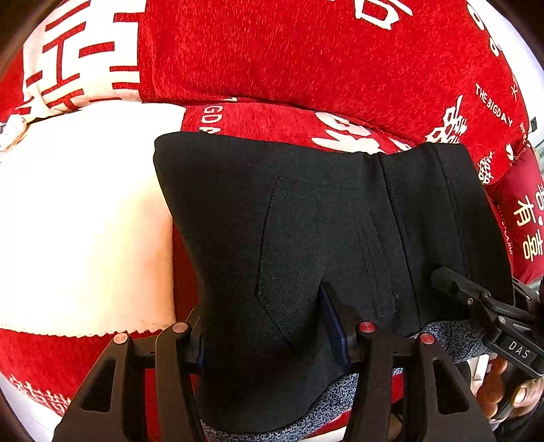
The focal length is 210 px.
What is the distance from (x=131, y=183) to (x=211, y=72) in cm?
21.3

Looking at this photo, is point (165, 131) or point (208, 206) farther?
point (165, 131)

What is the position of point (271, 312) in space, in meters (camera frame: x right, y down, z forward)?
(-0.001, 0.041, 0.102)

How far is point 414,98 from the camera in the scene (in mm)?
289

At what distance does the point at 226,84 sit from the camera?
0.278 metres

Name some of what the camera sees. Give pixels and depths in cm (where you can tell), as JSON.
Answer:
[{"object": "white cloth", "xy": [82, 217]}, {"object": "red sofa cover", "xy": [306, 61], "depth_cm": 24.2}]

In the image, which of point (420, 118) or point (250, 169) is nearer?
point (250, 169)

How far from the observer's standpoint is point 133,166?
8.18 inches

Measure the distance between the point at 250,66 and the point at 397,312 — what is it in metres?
0.361

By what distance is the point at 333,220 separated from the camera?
133 millimetres

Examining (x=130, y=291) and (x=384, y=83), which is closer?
(x=130, y=291)

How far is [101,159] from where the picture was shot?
19.6cm

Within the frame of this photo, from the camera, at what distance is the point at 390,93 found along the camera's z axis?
0.940 ft

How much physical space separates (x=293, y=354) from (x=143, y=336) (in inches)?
5.54

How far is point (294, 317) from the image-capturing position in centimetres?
10.5

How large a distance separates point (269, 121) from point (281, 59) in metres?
0.108

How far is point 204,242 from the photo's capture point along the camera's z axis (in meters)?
0.106

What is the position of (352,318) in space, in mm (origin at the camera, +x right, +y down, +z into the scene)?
(36, 40, 87)
